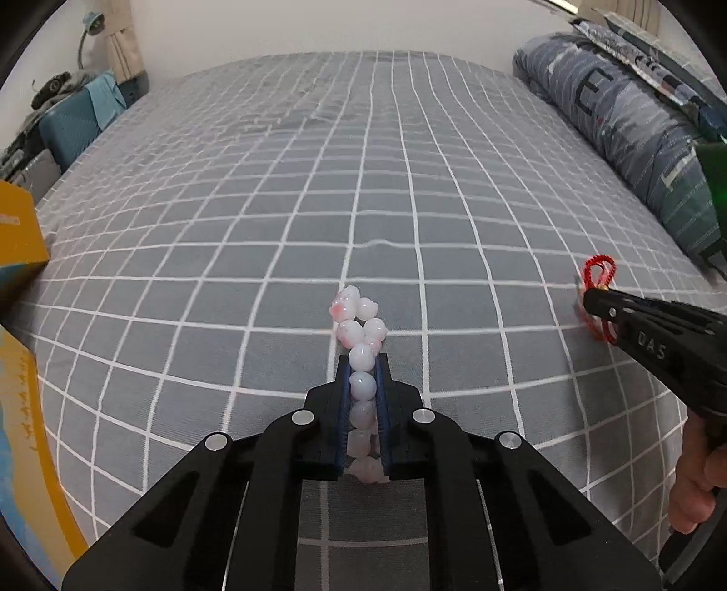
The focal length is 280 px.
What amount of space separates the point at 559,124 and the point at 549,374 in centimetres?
75.4

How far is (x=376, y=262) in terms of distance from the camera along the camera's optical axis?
18.6 centimetres

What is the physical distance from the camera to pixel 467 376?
13.7 cm

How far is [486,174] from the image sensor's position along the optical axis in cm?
28.6

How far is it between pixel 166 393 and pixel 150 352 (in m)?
0.033

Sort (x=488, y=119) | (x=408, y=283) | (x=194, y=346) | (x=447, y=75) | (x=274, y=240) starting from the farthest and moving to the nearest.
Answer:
1. (x=447, y=75)
2. (x=488, y=119)
3. (x=274, y=240)
4. (x=408, y=283)
5. (x=194, y=346)

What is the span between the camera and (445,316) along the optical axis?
0.524 ft

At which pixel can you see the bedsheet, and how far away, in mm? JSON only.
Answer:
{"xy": [273, 227], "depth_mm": 208}

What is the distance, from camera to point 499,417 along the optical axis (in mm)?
122

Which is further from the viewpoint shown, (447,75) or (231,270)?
(447,75)

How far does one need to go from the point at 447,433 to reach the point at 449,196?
0.756 feet

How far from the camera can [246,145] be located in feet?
1.057

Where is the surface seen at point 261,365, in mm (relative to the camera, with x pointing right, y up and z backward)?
(-53, -35, -138)

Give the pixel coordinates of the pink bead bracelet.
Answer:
(358, 337)

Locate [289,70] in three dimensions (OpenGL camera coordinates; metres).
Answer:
(-0.204, 0.639, -0.571)

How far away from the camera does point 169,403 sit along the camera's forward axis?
0.119 meters

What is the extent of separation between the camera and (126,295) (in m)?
0.161

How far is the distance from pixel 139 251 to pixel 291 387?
0.647ft

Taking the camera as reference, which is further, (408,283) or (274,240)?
(274,240)
